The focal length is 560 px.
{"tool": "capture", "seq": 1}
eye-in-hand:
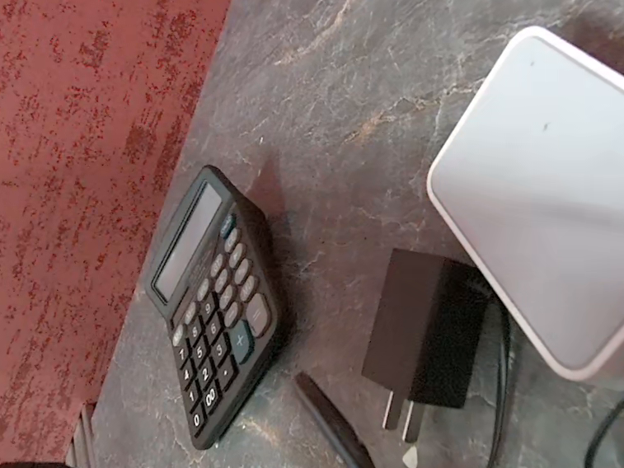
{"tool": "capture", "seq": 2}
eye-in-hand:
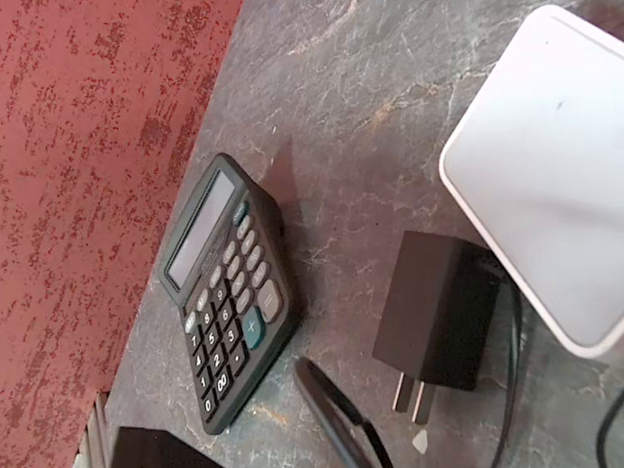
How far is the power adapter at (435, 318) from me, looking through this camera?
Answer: About 188 mm
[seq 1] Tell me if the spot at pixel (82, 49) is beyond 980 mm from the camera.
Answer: No
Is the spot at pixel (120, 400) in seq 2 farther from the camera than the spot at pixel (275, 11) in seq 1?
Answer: Yes
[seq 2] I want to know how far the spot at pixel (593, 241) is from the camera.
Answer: About 143 mm
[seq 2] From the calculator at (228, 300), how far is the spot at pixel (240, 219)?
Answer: About 51 mm
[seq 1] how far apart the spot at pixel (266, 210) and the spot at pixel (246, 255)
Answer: About 55 mm
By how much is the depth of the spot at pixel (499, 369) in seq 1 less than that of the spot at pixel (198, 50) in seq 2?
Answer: 524 mm
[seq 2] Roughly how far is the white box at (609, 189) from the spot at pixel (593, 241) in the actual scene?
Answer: About 14 mm
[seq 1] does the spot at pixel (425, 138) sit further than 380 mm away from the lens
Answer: No
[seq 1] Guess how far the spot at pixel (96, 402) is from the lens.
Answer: About 741 mm
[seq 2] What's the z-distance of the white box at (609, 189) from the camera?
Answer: About 143 mm
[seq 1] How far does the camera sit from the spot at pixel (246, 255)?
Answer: About 361 mm
